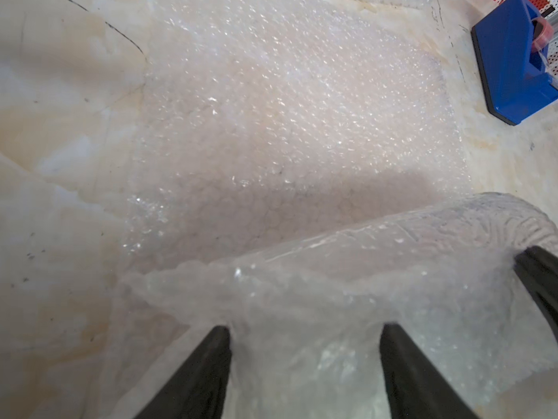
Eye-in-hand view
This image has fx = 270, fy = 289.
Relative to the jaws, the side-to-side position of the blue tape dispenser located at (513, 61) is 0.273 m to the right.
